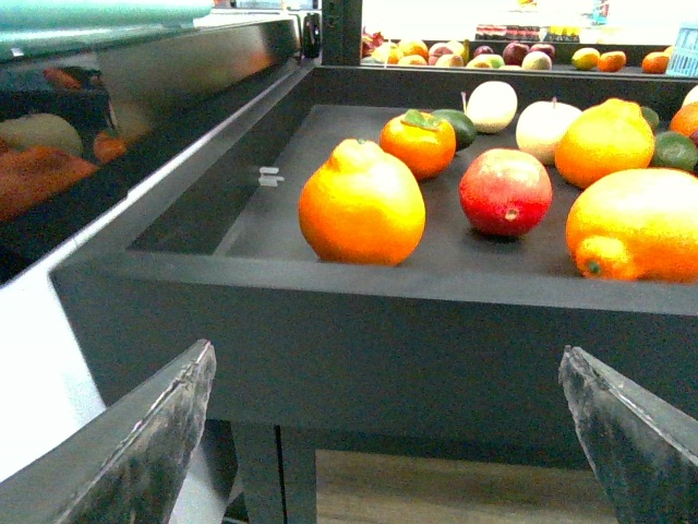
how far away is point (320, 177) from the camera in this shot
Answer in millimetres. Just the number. 291
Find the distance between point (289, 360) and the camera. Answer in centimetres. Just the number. 19.8
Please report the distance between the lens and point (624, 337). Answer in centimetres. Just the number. 18.0
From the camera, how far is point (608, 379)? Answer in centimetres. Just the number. 8.5
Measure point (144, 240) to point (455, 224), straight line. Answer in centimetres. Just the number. 25.5
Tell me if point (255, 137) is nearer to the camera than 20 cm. No.
